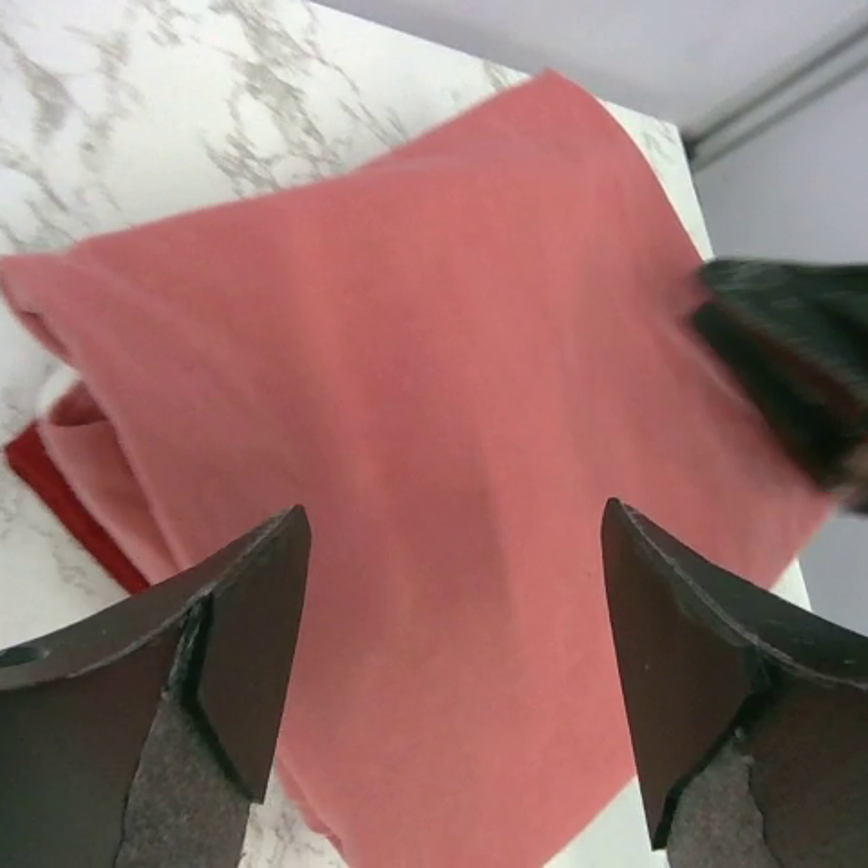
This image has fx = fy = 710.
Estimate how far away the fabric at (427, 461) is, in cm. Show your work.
Physical size: about 22.5 cm
Opposite edges: (288, 191), (605, 803)
Apparent size = sqrt((605 - 288)^2 + (803 - 191)^2) = 689 px
Depth = focal length * physical size / apparent size = 710 * 22.5 / 689 = 23.2 cm
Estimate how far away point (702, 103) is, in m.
0.547
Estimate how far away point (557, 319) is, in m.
0.272
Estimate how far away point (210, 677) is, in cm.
9.0
